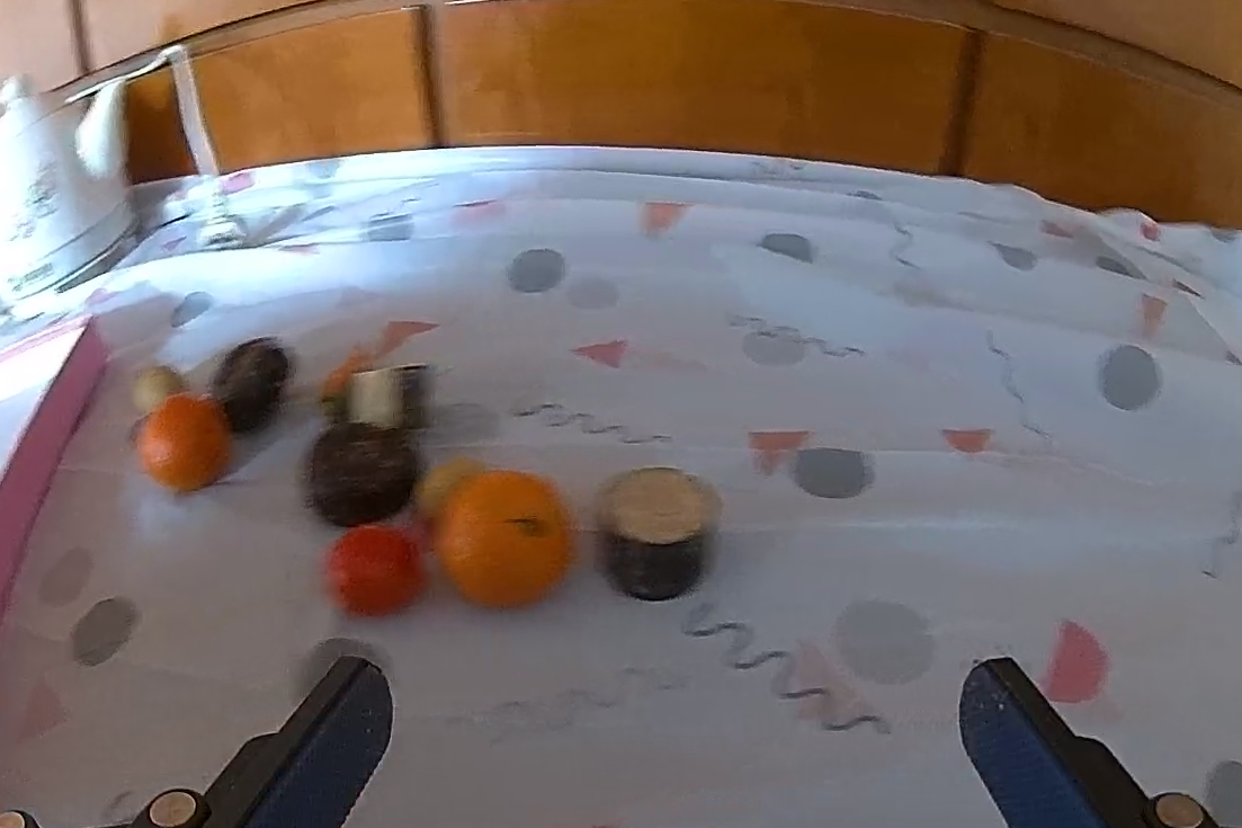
Of the red fruit seen at (373, 567) and the dark fruit seen at (248, 384), the one with the larger depth is the dark fruit.
The orange seen at (505, 526) measures 40 mm across.
The actual distance between the orange seen at (505, 526) and the dark fruit seen at (248, 384) is close to 149 mm.
The orange seen at (505, 526) lies at roughly 191 mm from the camera.
